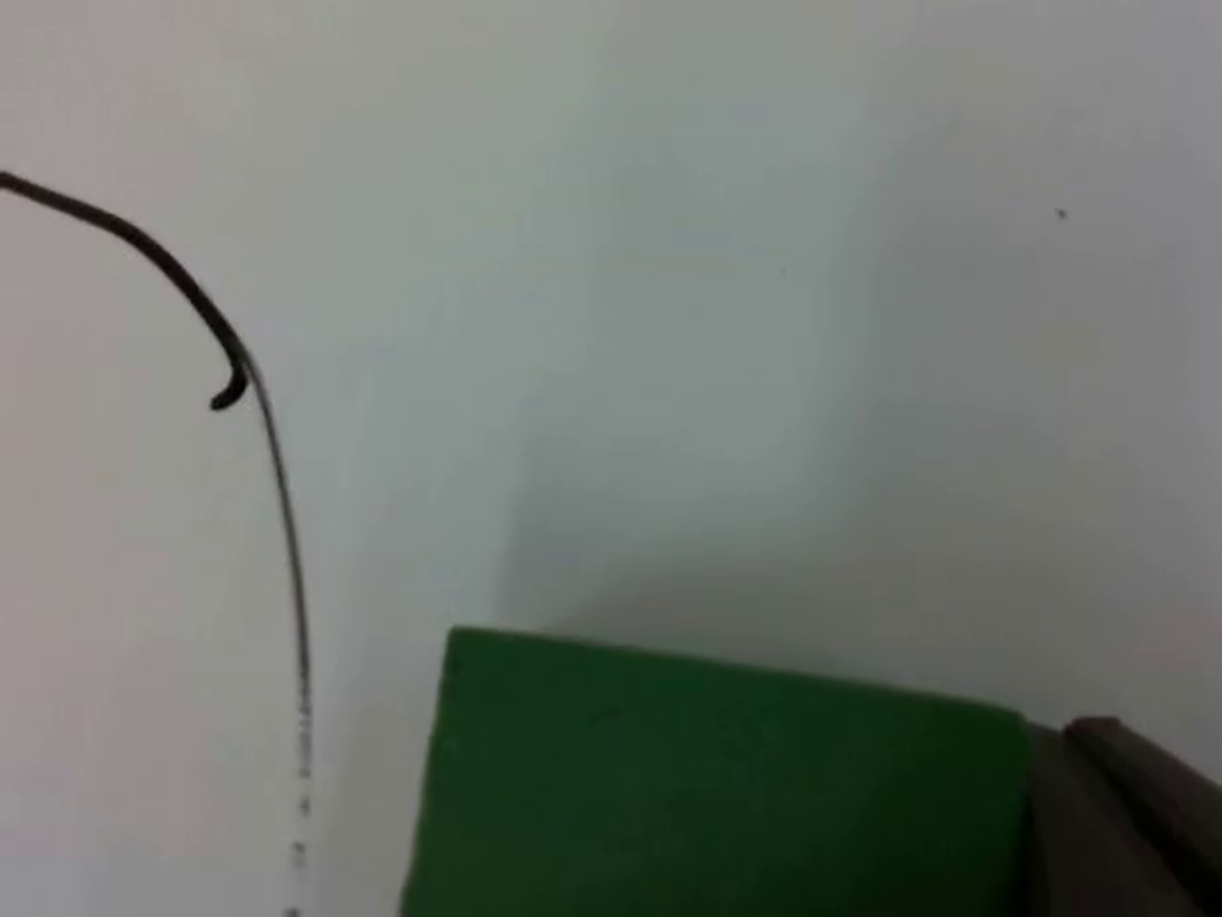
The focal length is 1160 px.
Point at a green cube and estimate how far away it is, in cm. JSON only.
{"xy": [707, 782], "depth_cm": 9.8}
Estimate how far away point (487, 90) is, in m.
0.170
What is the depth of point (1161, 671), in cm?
15.0
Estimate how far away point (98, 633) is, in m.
0.159
